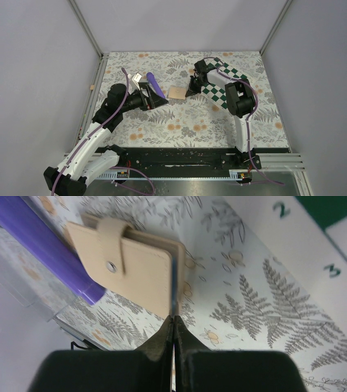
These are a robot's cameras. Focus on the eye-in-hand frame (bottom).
Prompt: Looking at this frame, how far are the fingertips from the purple plastic cylinder seen at <41, 245>? Reply in plain English.
Response: About 16.4 centimetres straight-line.

Prompt: how far is the small tan folding card holder seen at <135, 274> away from the gripper tips
Reply in plain English.
Response: The fingertips are 4.8 centimetres from the small tan folding card holder seen at <135, 274>.

Prompt: Does the edge-on blue credit card seen at <173, 287> lie closer than 1 centimetre to the tips of the claw? Yes or no?
Response: no

